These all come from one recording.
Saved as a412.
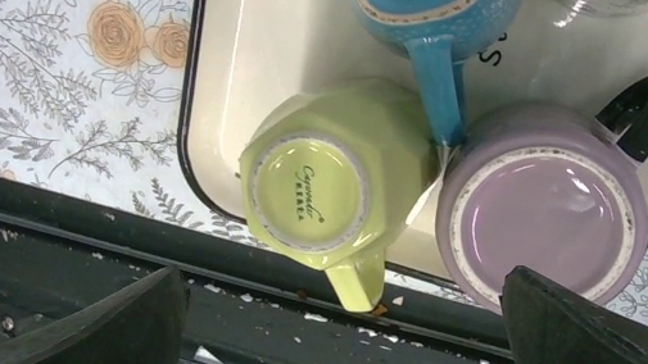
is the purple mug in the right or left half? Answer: Right.
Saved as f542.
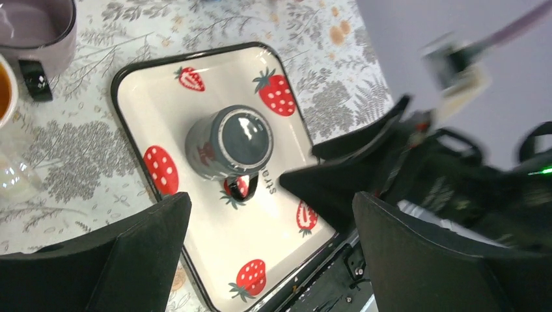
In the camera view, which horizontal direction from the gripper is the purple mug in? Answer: Left.
